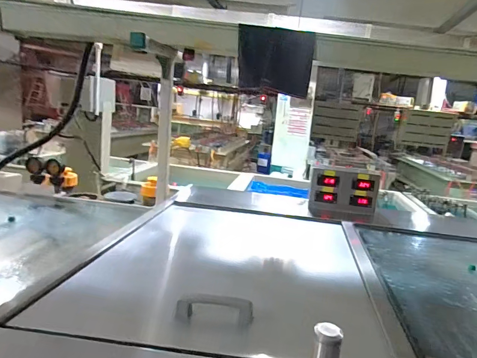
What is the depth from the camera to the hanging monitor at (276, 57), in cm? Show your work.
Edge pixels: (237, 60), (313, 60)
Physical size parallel to the image plane ~ 28.2 cm
Size in the image = 313 - 237 = 76 px
Focal length ~ 330 px
Depth = focal length * physical size / size in the image = 330 * 28.2 / 76 = 122.4 cm
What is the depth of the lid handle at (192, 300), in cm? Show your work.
Edge pixels: (175, 307), (252, 313)
Physical size parallel to the image plane ~ 14.7 cm
Size in the image = sqrt((252 - 175)**2 + (313 - 307)**2) = 77 px
Depth = focal length * physical size / size in the image = 330 * 14.7 / 77 = 63.0 cm
